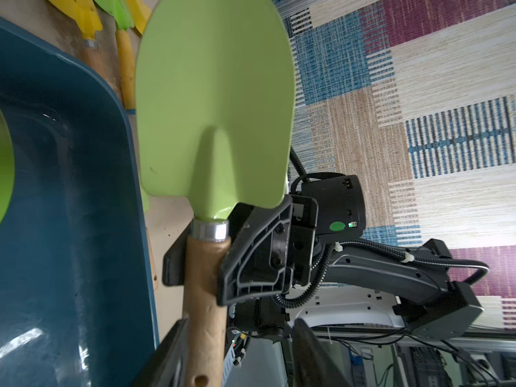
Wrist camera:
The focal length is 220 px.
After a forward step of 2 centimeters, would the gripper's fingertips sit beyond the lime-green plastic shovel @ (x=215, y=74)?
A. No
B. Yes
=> A
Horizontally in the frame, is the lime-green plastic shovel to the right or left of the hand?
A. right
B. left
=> B
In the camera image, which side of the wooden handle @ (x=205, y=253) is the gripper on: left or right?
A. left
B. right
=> B
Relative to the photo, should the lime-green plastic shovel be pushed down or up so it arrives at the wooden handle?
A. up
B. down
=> B
